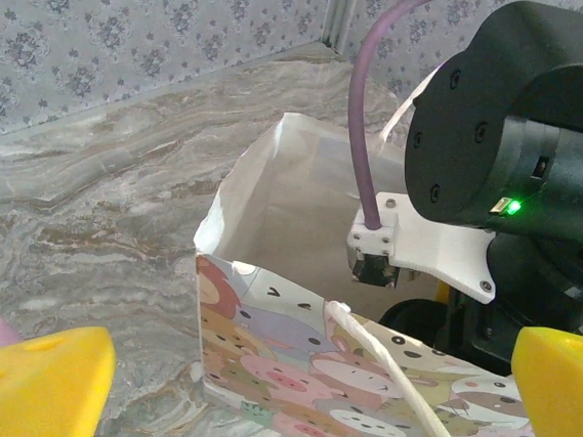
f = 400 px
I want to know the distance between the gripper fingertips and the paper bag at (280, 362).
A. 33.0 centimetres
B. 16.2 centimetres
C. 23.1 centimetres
B
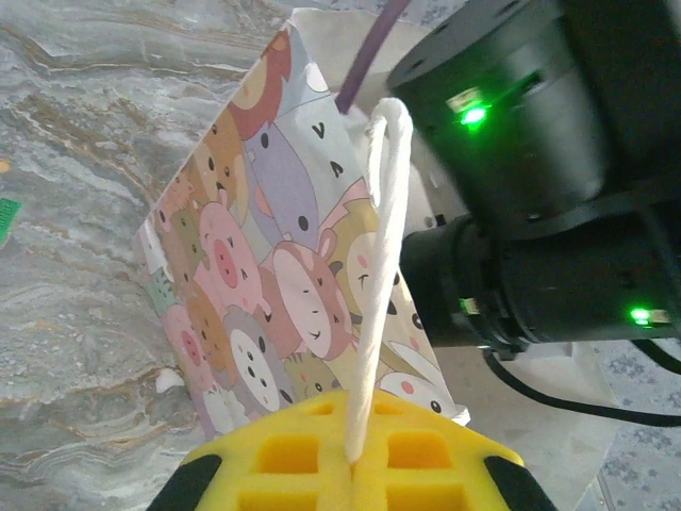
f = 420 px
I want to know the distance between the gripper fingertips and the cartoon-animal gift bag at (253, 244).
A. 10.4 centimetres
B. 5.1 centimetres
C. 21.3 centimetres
A
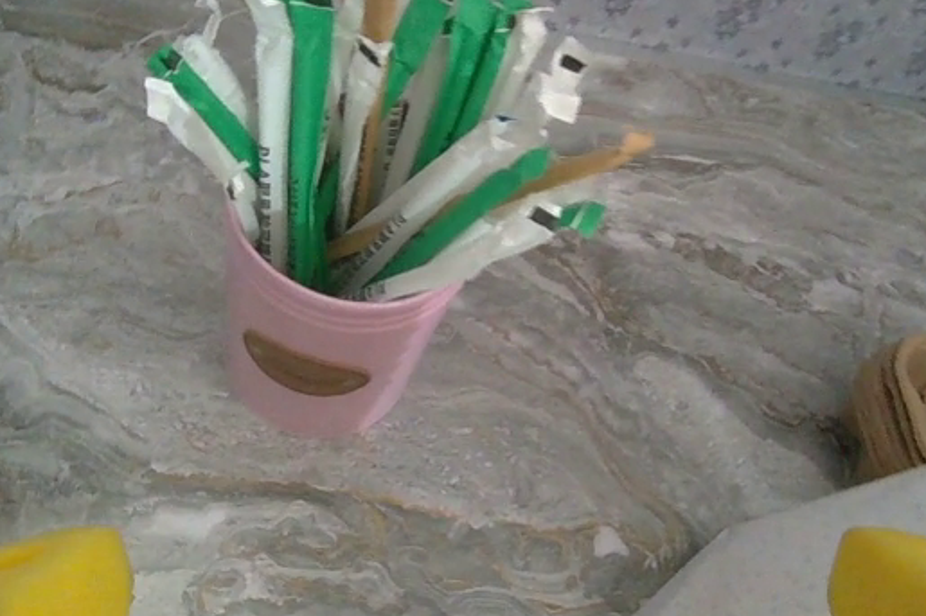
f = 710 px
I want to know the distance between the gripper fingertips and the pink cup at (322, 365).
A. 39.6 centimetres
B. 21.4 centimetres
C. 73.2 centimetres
B
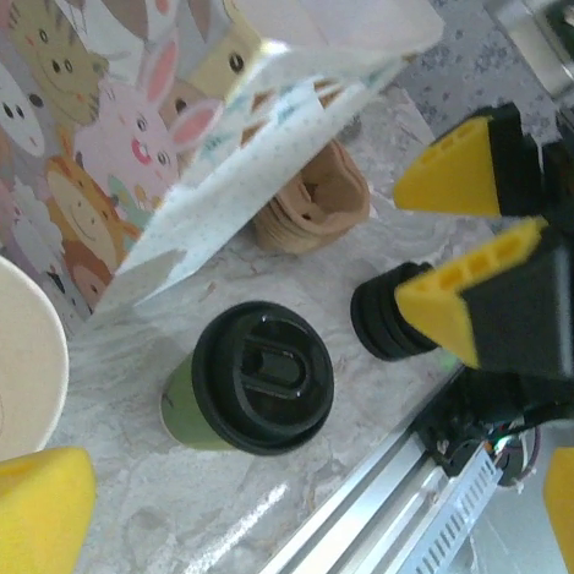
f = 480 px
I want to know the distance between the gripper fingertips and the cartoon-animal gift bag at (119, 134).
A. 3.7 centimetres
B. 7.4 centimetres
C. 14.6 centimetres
C
